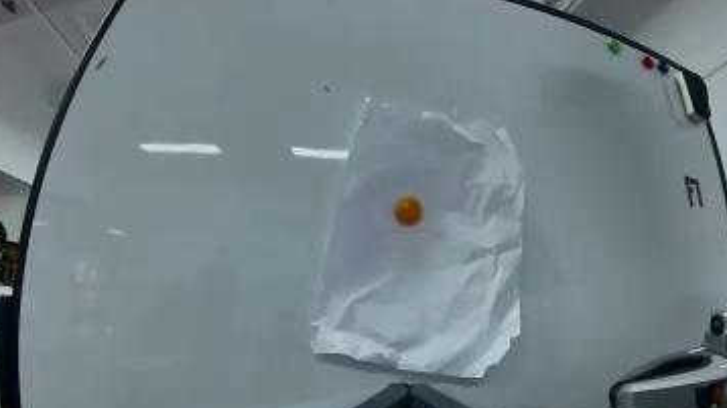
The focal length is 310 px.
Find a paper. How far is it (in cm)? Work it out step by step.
Pixel: (425, 244)
Endpoints: (329, 224), (520, 261)
Size in pixels = √((520 − 329)² + (261 − 224)²) = 195 px
Physical size ≈ 21.3 cm
Distance = focal length × physical size / size in pixels = 310 × 21.3 / 195 = 33.9 cm
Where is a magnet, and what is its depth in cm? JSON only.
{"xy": [407, 208], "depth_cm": 33.6}
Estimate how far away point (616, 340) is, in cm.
35.4
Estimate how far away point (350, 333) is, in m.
0.29
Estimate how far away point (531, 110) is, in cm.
40.1
